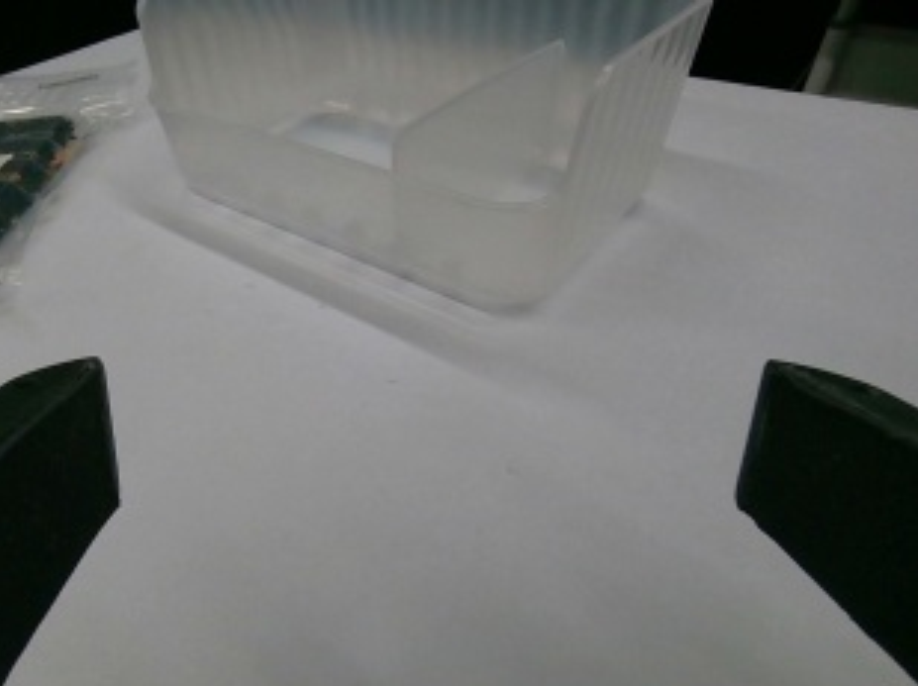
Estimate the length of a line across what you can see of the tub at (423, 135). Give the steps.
Real size ≈ 22.6 cm
Edge pixels: (176, 155), (658, 155)
Apparent size = 658 - 176 = 482 px
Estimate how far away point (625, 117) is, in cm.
22.4
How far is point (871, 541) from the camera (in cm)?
7.3
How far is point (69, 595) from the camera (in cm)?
17.6
